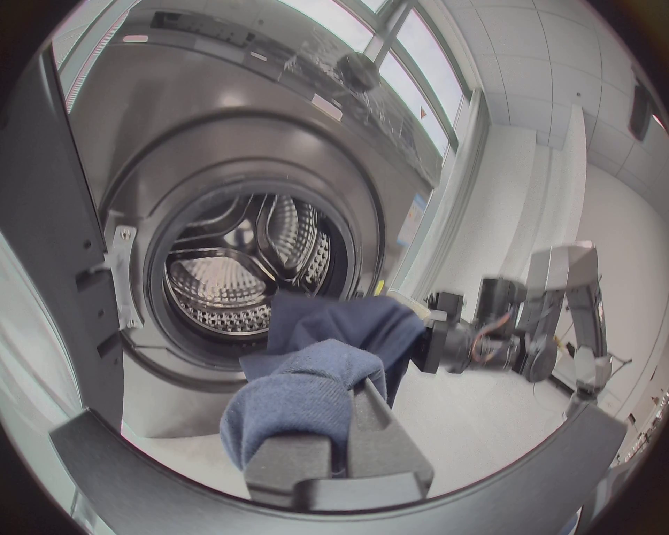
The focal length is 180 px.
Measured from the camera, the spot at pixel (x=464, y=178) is 156.7 cm away.
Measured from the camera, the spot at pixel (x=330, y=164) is 21.7 cm away.
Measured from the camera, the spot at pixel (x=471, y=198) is 188.6 cm away.
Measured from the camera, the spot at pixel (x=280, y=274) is 58.0 cm away.
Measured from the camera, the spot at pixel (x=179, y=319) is 22.3 cm away.
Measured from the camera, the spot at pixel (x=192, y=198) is 14.4 cm away.
